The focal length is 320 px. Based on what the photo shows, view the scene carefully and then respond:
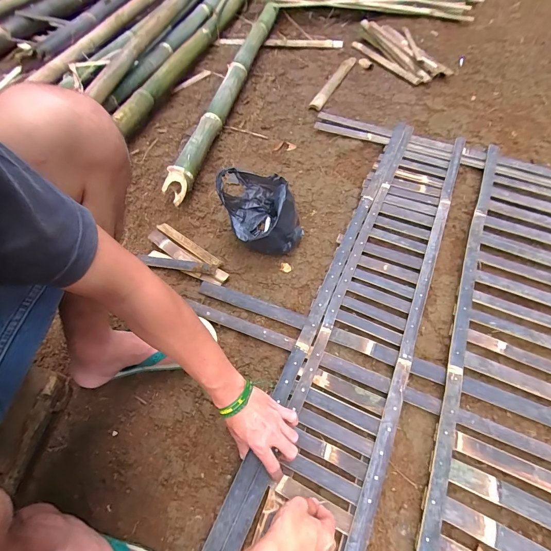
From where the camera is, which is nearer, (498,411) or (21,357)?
(21,357)

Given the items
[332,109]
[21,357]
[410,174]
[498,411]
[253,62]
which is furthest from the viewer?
[253,62]

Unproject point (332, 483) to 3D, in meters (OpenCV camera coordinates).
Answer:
(0.091, 0.331, 0.507)

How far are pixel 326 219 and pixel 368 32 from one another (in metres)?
1.053

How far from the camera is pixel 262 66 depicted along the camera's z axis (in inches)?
51.48

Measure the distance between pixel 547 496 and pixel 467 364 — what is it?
222 millimetres

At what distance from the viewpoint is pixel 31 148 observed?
0.304 meters

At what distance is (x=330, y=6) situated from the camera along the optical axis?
1.492m

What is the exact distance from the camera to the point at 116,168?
37.1cm

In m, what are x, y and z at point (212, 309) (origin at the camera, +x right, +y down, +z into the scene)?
(-0.135, 0.072, 0.678)

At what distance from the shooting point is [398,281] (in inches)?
27.97

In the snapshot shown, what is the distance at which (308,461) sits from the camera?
528 millimetres

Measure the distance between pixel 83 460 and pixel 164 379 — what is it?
178mm

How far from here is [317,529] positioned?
40.3 centimetres

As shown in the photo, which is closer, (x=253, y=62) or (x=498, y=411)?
(x=498, y=411)

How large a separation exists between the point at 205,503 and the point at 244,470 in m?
0.080

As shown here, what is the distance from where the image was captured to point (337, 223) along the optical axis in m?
0.836

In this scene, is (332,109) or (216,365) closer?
(216,365)

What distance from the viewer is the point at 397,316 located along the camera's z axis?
0.666 m

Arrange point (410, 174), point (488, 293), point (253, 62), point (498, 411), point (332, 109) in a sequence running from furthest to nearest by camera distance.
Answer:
point (253, 62) → point (332, 109) → point (410, 174) → point (488, 293) → point (498, 411)

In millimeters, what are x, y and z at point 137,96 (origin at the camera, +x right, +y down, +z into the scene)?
(-451, -588, 1040)

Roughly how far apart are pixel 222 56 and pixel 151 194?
35.33 inches

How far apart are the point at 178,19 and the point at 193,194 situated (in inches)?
39.62
